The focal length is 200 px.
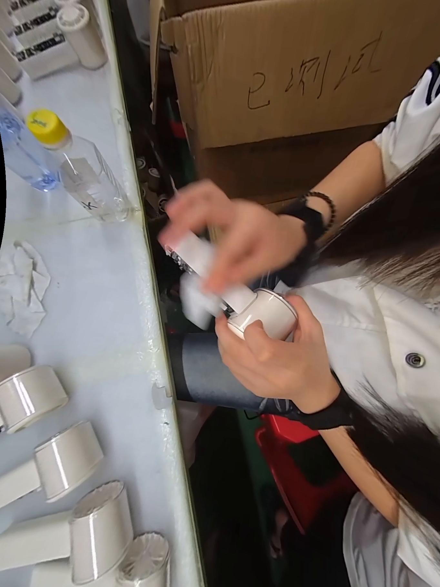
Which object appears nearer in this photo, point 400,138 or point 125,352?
point 400,138

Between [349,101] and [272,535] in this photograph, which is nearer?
[349,101]

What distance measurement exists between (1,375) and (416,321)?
1.400 feet

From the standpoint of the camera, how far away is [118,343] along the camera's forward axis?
0.973ft

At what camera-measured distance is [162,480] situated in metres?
0.261

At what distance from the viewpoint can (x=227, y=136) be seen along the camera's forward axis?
43.2 cm

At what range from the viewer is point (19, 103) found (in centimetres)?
38.1

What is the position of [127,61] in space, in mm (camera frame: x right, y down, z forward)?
(-357, -897, 780)

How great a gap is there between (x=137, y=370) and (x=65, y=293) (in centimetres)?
16.3

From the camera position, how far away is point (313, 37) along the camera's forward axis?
0.329 m

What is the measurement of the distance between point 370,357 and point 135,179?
1.405 feet

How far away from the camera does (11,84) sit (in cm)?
37.0

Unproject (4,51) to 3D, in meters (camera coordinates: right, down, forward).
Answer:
(-0.394, -0.442, 0.369)

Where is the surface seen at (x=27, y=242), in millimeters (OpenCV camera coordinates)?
(-308, -82, 323)

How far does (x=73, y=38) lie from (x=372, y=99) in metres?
0.575

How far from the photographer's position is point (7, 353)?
0.258 meters

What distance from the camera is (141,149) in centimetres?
86.9

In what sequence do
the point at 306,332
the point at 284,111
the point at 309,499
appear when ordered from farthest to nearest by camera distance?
the point at 309,499, the point at 284,111, the point at 306,332

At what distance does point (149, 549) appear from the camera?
235 mm

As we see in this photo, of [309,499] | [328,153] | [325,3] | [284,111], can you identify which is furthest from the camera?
[328,153]

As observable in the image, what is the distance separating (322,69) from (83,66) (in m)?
0.463

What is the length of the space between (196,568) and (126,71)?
138.2 centimetres
